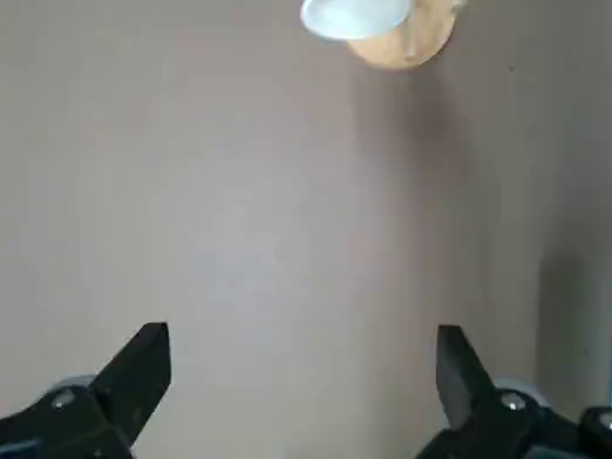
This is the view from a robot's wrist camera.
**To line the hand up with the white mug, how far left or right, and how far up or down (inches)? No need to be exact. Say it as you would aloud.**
One inch to the right, seven inches up.

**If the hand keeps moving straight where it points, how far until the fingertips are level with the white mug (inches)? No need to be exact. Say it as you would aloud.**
Ten inches.

